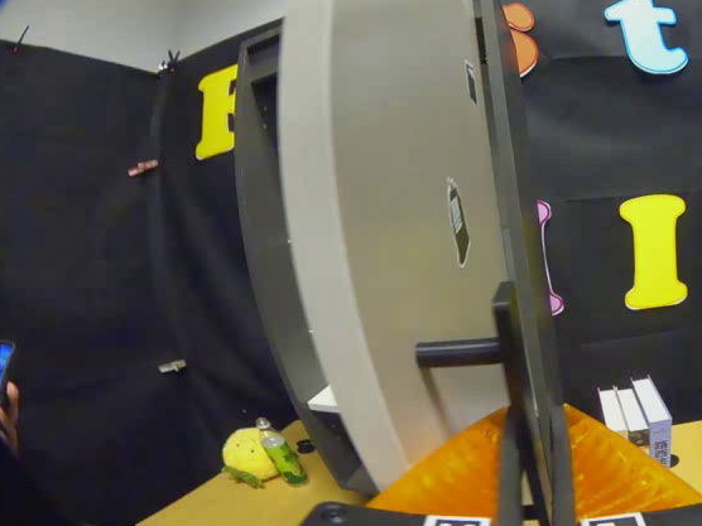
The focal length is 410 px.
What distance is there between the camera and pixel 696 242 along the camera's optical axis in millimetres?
595

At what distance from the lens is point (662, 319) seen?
2.160 feet

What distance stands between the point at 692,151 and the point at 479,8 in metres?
0.596

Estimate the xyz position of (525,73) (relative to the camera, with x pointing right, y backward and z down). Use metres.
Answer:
(0.321, -0.704, -0.446)

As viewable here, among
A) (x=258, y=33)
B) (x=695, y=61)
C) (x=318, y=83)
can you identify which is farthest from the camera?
(x=258, y=33)

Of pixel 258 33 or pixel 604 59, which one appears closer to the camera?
pixel 604 59

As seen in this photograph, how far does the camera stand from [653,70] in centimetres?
56.9

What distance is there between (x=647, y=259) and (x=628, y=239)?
0.208 feet

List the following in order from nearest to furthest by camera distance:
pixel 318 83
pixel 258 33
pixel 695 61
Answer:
1. pixel 318 83
2. pixel 695 61
3. pixel 258 33

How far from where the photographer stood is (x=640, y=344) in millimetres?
690

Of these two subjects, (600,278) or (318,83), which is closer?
(318,83)

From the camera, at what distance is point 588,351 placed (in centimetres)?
74.7

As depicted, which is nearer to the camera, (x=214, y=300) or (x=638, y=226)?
(x=638, y=226)

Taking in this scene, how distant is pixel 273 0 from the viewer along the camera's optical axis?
101.0cm

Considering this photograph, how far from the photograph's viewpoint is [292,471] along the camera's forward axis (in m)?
0.801

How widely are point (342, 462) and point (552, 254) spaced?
60.8cm

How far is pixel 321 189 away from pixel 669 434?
573 millimetres

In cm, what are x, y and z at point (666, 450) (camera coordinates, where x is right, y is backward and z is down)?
(38.7, -39.4, 32.1)

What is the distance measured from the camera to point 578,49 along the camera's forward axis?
25.26 inches

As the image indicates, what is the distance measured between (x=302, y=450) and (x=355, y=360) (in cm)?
103.1

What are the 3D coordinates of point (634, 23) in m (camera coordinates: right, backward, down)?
(0.518, -0.566, -0.583)

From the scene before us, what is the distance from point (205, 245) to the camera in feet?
3.871

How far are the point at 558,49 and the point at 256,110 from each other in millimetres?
605
